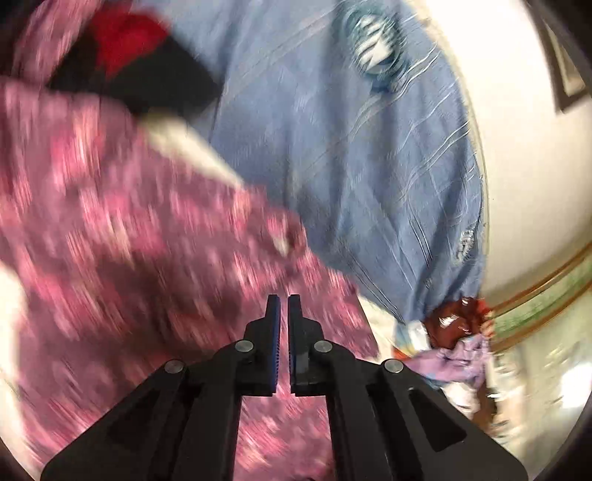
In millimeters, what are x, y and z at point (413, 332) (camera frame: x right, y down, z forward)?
(416, 294, 628)

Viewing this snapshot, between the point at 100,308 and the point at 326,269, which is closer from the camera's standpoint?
the point at 100,308

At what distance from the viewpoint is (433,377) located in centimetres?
52.0

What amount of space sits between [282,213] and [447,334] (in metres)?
0.71

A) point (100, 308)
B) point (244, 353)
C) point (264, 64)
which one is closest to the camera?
point (244, 353)

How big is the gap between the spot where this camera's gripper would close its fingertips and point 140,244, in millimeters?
118

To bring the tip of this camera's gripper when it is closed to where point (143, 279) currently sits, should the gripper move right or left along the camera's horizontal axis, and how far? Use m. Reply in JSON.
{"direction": "left", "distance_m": 0.105}

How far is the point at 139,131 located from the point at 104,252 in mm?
139

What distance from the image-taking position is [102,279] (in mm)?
114

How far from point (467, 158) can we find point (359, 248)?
0.30 metres

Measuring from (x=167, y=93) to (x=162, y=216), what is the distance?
0.12 m

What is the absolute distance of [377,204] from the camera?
0.35m

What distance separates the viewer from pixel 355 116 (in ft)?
0.91

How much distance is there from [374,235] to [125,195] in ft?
1.23

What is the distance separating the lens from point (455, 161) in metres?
0.33

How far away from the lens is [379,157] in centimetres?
31.1

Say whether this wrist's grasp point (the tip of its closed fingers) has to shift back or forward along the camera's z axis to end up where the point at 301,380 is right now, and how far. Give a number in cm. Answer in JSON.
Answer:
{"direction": "back", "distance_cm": 6.3}

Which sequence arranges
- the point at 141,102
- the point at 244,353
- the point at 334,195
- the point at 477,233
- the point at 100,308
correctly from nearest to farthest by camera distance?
the point at 244,353, the point at 100,308, the point at 141,102, the point at 334,195, the point at 477,233

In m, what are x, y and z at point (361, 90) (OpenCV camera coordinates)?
(0.105, -0.214, 0.256)

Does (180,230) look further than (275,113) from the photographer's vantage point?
No

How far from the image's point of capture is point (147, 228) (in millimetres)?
158

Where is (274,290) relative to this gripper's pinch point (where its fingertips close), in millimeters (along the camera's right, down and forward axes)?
(-13, 17, 116)

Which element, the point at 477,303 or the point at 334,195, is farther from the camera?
the point at 477,303

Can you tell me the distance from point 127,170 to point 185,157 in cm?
8.0

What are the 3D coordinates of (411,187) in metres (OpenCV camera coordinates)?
(0.217, -0.097, 0.346)

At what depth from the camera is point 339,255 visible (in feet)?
1.32

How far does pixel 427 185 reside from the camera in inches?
13.79
